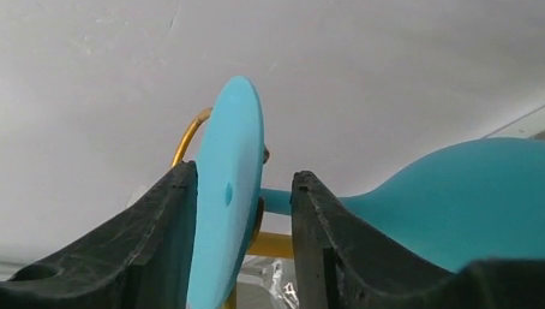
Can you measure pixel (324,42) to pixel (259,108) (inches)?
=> Roughly 10.1 in.
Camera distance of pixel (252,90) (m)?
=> 0.150 m or so.
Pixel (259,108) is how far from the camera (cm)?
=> I'd estimate 14.4 cm.
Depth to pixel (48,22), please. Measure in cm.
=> Somewhere near 36.2 cm.
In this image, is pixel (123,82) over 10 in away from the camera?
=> Yes
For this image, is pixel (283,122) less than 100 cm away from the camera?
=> Yes
